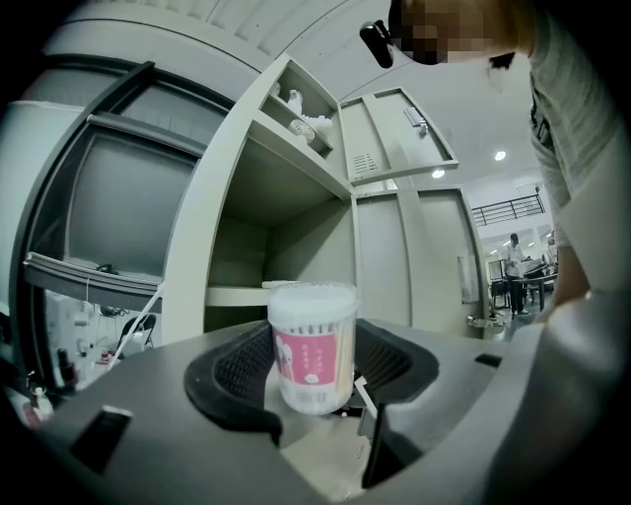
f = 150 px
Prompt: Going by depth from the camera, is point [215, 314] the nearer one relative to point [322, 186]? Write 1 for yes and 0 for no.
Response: 0

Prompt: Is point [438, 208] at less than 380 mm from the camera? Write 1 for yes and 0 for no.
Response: 1

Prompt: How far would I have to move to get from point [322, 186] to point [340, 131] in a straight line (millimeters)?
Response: 267 mm.

